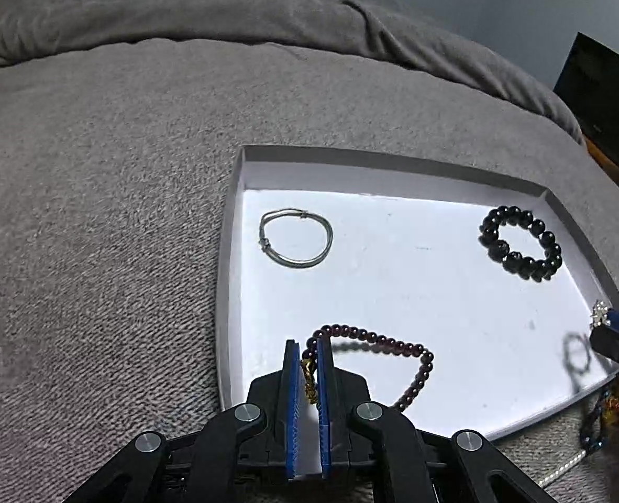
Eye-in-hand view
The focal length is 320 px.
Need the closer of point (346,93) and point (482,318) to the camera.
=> point (482,318)
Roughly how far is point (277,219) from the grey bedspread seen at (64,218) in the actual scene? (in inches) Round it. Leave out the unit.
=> 6
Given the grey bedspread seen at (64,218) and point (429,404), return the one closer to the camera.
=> point (429,404)
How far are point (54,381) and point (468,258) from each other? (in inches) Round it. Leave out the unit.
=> 10
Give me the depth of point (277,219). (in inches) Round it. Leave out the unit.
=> 8
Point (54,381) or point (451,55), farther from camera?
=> point (451,55)
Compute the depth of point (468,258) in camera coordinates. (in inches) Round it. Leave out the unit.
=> 8
